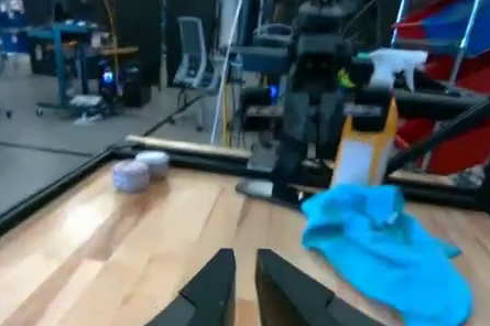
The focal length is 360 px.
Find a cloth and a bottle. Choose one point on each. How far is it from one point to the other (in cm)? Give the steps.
Cloth: pixel (376, 242), depth ≈ 49.1 cm
Bottle: pixel (370, 126), depth ≈ 47.9 cm
Offset across the image ≈ 16.0 cm
Depth offset = 49.1 - 47.9 = 1.2 cm
Total distance = √(offset across the image² + depth offset²) = √(16.0² + 1.2²) = 16.0 cm
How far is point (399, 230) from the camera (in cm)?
52.6
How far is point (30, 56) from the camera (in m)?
4.474
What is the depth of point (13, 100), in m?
4.264
